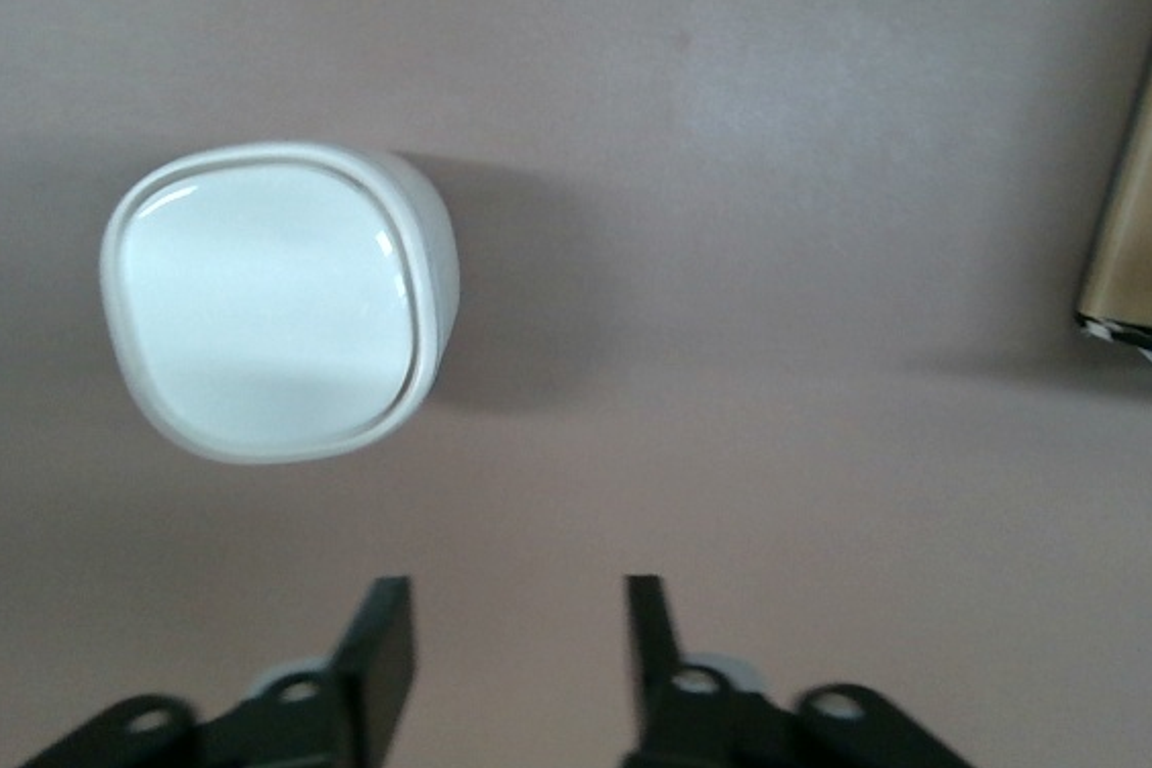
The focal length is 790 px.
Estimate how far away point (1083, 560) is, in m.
0.512
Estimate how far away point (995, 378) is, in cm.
47.8
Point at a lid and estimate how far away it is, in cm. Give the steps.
Location: (260, 274)
Edge pixels: (110, 326), (425, 281)
Size in pixels = sqrt((425 - 110)^2 + (326 - 281)^2) = 318 px
True size ≈ 13.2 cm
Distance from the camera = focal length * true size / size in pixels = 790 * 13.2 / 318 = 32.8 cm
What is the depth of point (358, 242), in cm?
31.9
